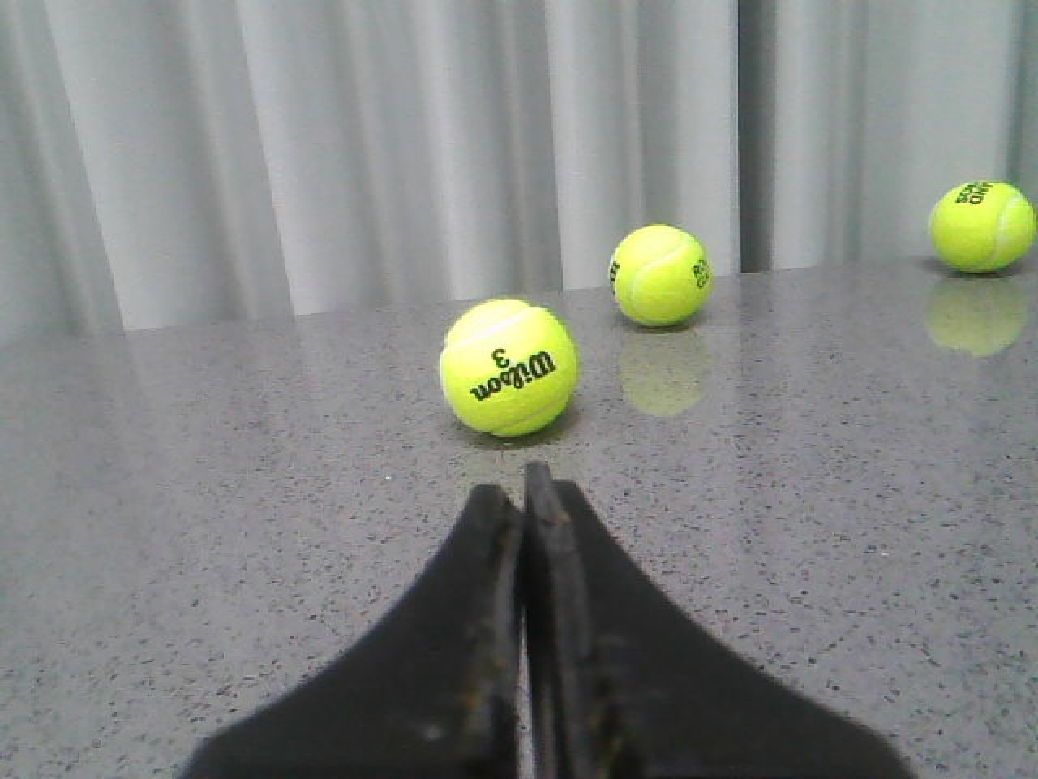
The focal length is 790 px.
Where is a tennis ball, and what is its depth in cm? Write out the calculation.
Location: (510, 356)
Edges: (440, 367), (576, 367)
Size in pixels = 576 − 440 = 136 px
Real size ≈ 6.6 cm
Distance from the camera = focal length × real size ÷ size in pixels = 790 × 6.6 ÷ 136 = 38.3 cm
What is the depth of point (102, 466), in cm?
41.8
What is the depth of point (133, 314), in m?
0.669
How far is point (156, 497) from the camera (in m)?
0.377
